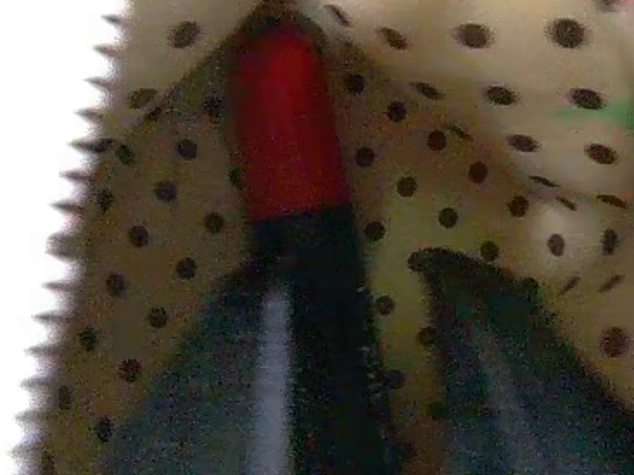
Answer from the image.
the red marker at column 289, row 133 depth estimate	0.093 m
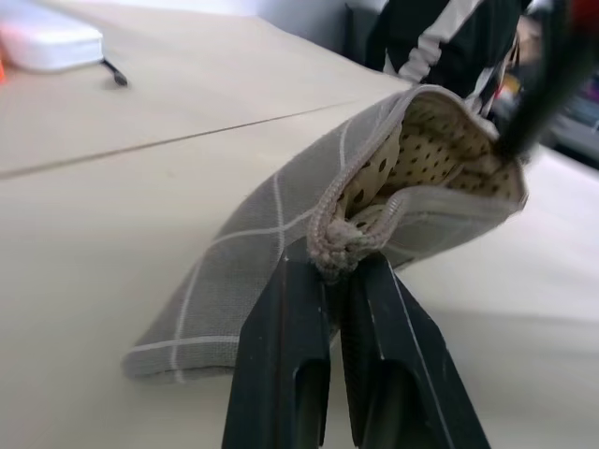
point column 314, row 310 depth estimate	0.064 m
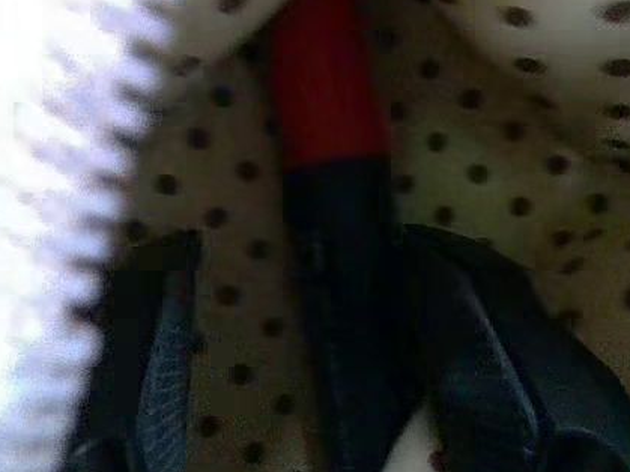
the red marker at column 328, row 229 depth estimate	0.096 m
